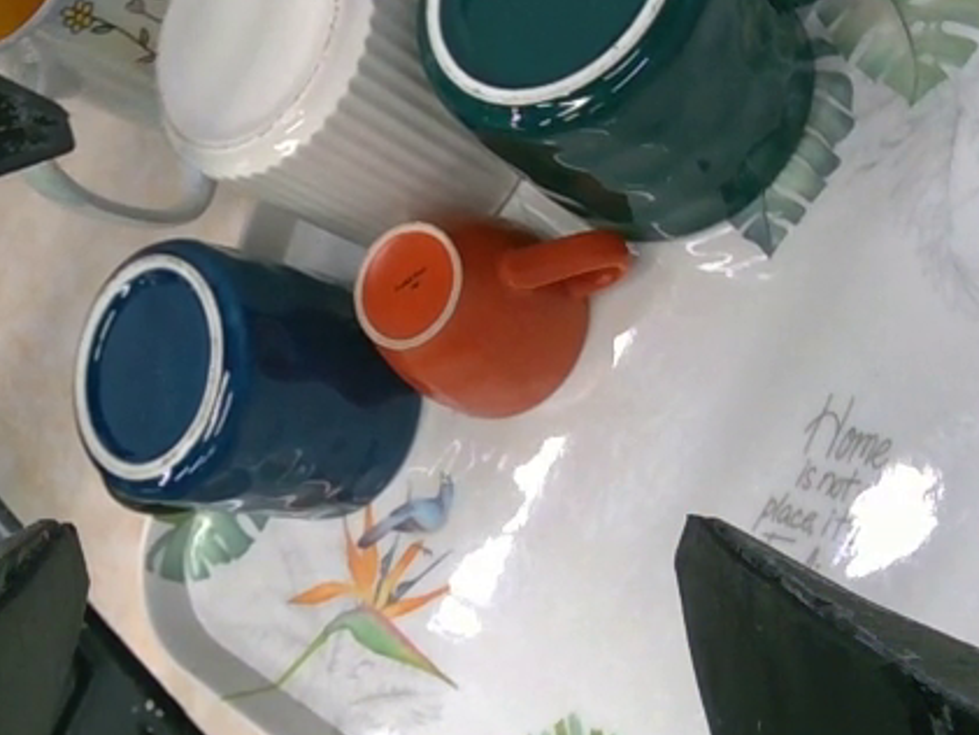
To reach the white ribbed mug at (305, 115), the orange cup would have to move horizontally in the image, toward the left.
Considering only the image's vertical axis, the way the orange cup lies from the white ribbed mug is down.
